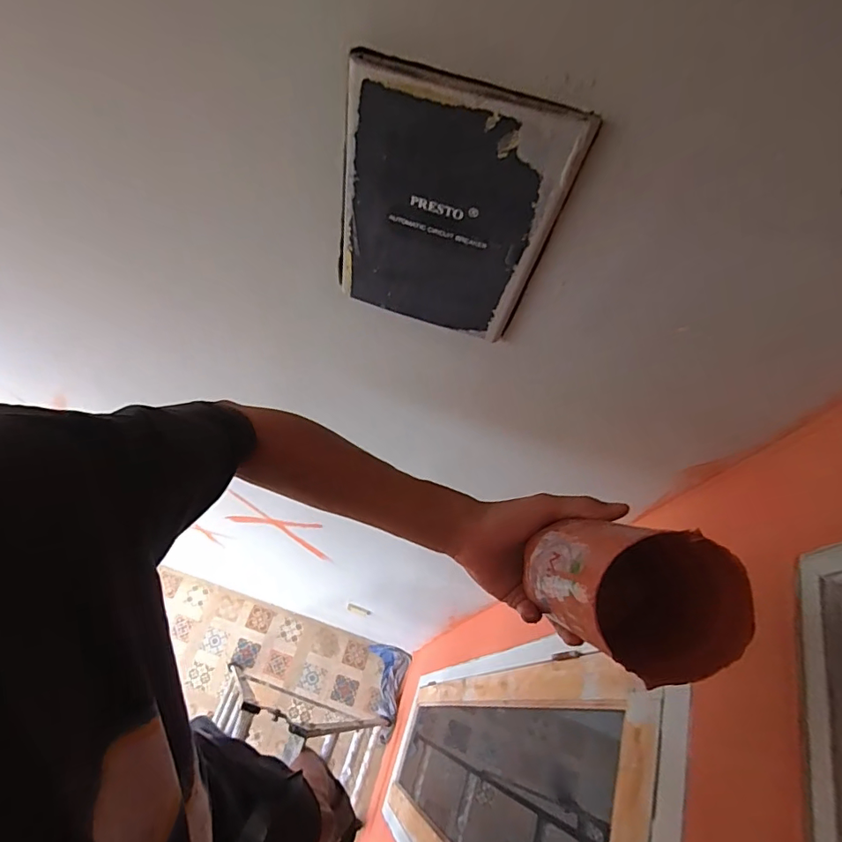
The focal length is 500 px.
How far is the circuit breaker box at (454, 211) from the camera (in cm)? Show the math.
Endpoints: (347, 62), (597, 135)
Actual size ≈ 19.1 cm
Size in the image = √((597 - 347)² + (135 - 62)²) = 260 px
Distance from the camera = focal length · actual size / size in the image = 500 · 19.1 / 260 = 36.7 cm
